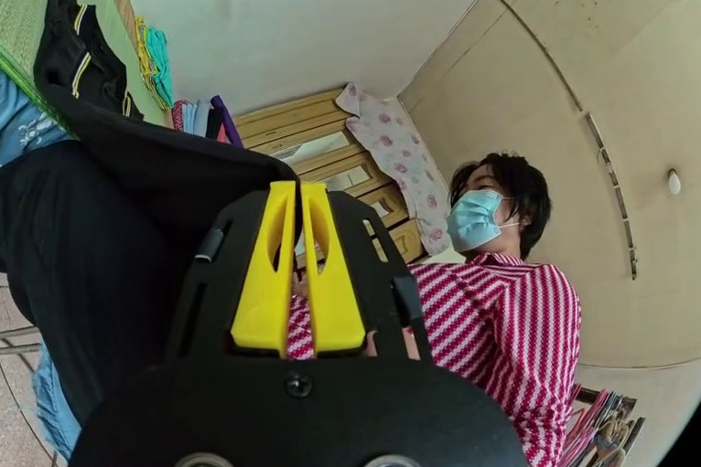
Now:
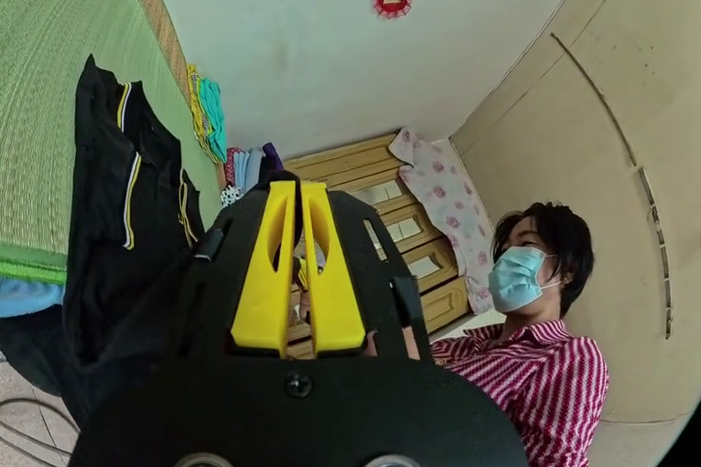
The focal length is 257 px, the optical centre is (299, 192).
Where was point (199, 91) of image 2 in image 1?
[146, 39]
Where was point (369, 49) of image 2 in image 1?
[307, 1]
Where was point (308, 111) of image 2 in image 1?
[253, 64]
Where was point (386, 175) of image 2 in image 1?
[333, 126]
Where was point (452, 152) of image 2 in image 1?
[401, 109]
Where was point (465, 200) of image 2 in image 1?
[412, 149]
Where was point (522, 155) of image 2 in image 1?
[468, 107]
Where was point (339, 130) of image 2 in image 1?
[286, 84]
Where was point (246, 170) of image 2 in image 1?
[194, 120]
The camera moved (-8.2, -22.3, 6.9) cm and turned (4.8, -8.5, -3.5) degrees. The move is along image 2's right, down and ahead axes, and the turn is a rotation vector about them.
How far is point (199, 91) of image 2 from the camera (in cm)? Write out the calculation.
In image 1: (146, 39)
Lens distortion: too large to triangulate
Estimated depth ≈ 99.2 cm
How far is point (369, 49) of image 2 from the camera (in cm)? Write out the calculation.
In image 1: (307, 1)
Lens distortion: too large to triangulate
Estimated depth ≈ 128.4 cm
